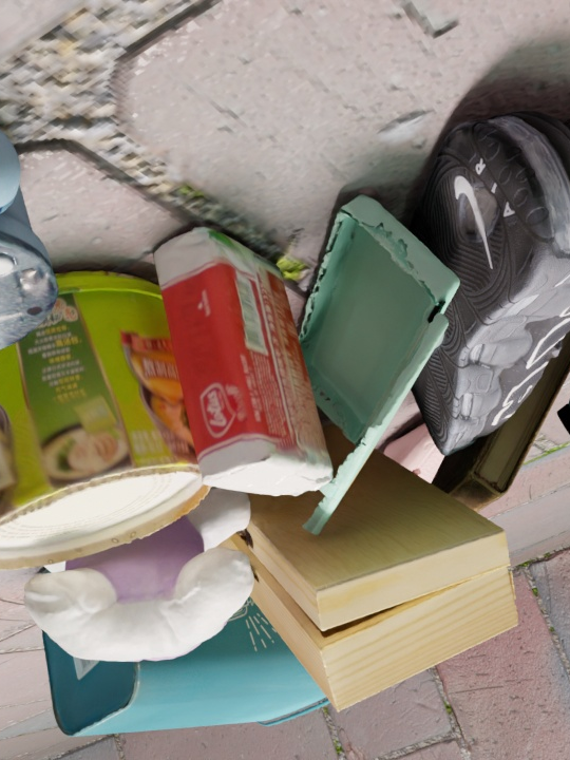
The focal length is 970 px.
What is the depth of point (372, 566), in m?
0.602
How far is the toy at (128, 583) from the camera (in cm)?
58.7
